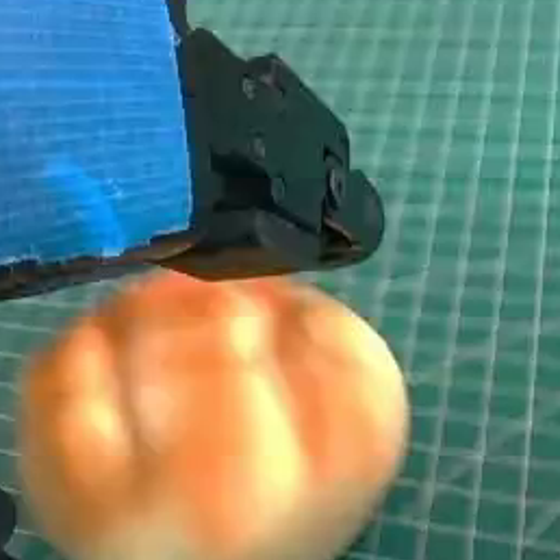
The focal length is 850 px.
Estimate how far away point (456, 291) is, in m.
0.222
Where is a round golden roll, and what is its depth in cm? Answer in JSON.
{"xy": [209, 437], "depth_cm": 14.5}
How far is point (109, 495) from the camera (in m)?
0.146
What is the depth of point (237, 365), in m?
0.148
